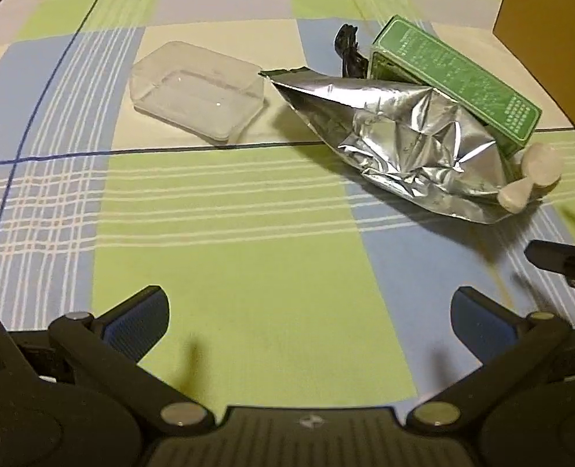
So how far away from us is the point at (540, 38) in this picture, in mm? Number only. 330
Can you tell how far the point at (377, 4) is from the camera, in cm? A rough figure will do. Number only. 41
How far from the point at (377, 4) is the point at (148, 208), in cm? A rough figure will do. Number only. 34
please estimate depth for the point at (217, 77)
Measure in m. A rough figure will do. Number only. 0.31
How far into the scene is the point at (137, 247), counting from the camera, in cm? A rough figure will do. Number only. 22
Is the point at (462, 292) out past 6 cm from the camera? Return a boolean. true
